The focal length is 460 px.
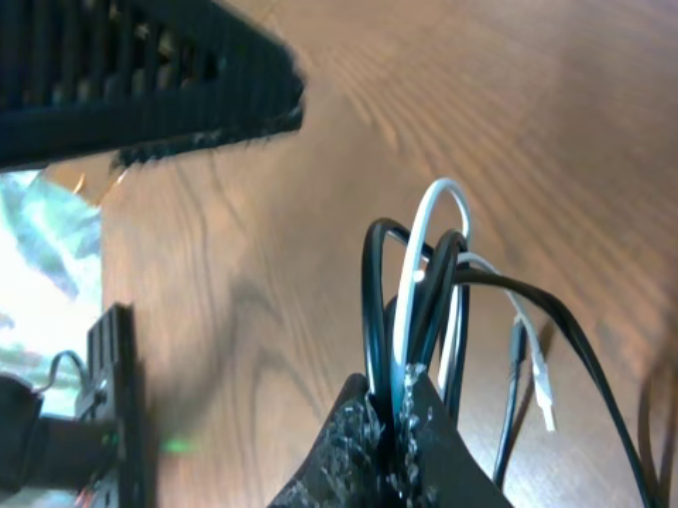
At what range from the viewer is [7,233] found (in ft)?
2.976

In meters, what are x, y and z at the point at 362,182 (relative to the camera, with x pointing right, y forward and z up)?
(0.023, 0.442, 0.069)

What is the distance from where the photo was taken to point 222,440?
1.343 feet

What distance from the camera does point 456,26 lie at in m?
0.457

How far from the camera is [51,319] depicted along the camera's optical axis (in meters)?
1.051

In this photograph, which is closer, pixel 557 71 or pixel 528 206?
pixel 528 206

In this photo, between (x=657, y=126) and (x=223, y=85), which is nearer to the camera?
(x=223, y=85)

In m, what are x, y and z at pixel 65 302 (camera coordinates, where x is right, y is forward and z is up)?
(-0.589, 1.038, -0.106)

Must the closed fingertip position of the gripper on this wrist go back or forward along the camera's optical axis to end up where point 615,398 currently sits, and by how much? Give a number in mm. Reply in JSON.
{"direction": "forward", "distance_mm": 137}

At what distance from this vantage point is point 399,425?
76 mm

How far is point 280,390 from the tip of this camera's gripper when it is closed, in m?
0.313

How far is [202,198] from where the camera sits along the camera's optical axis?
0.638 meters

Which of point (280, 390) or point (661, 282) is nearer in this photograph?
point (661, 282)

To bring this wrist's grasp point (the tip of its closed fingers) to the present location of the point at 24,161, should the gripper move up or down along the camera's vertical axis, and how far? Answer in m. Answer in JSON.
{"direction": "up", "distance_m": 0.052}

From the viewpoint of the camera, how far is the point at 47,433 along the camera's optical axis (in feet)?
1.399

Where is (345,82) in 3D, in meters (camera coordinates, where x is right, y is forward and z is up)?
(0.009, 0.541, 0.203)

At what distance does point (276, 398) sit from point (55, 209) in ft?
2.415

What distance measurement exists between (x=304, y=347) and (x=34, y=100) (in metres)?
0.322

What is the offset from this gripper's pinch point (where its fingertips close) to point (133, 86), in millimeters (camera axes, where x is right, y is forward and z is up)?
(-49, 1, 68)

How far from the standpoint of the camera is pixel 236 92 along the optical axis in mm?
100

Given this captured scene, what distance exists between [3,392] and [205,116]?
42.2 centimetres

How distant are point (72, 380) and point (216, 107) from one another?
599 mm

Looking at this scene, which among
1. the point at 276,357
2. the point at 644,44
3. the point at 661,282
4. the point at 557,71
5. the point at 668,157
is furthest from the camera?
the point at 276,357

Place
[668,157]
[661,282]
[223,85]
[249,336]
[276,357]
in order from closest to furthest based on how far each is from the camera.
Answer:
[223,85] < [661,282] < [668,157] < [276,357] < [249,336]

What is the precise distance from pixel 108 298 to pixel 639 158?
683 millimetres

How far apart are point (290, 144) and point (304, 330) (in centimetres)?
25.4

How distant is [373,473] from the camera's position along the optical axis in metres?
0.065
